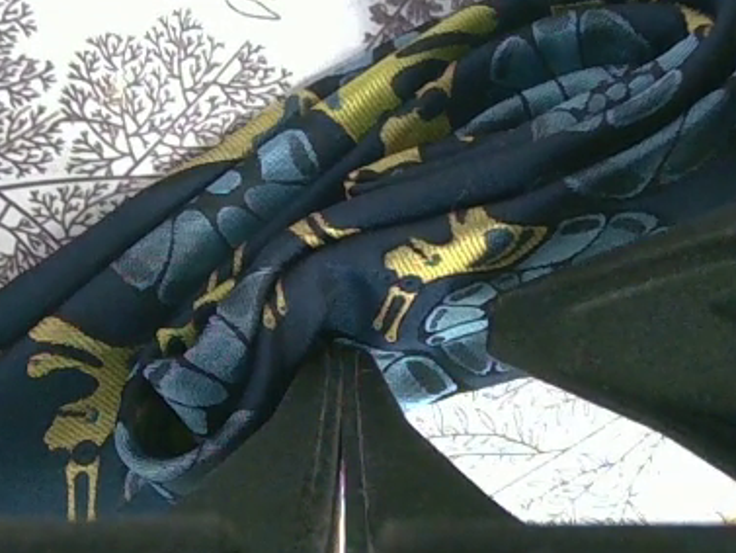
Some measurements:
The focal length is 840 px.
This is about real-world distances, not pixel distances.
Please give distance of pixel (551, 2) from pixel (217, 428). 0.091 m
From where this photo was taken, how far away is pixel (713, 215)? 0.101 m
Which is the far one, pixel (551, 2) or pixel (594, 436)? pixel (594, 436)
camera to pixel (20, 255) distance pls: 0.133 m
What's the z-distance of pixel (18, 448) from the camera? 0.128 m
